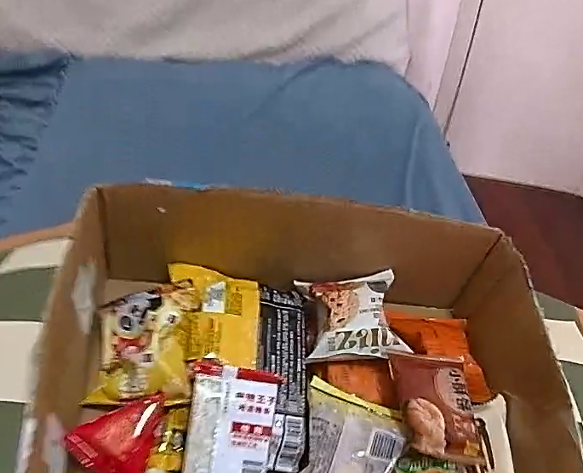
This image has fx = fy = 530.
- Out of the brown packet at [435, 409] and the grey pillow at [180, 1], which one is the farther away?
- The farther one is the grey pillow.
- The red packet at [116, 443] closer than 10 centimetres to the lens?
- Nope.
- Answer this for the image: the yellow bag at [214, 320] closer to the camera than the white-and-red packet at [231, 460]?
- Nope.
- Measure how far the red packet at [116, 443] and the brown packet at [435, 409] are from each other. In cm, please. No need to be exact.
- ~21 centimetres
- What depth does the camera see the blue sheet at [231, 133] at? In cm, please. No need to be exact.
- Approximately 125 centimetres.
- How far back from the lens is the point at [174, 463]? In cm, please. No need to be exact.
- Maybe 30 centimetres.
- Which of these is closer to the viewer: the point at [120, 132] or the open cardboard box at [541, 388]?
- It looks like the open cardboard box at [541, 388] is nearer.
